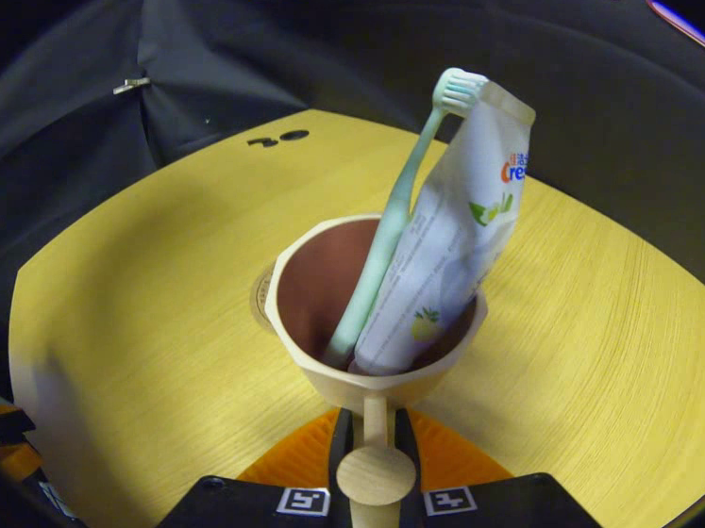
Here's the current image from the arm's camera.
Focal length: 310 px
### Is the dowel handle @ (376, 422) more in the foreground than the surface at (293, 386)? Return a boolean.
True

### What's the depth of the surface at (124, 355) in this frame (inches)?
8.1in.

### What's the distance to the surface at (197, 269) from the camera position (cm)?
27.7cm.

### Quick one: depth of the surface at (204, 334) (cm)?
21.9cm.

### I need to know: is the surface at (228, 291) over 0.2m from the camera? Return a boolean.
True

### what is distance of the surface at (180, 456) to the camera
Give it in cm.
14.2cm.

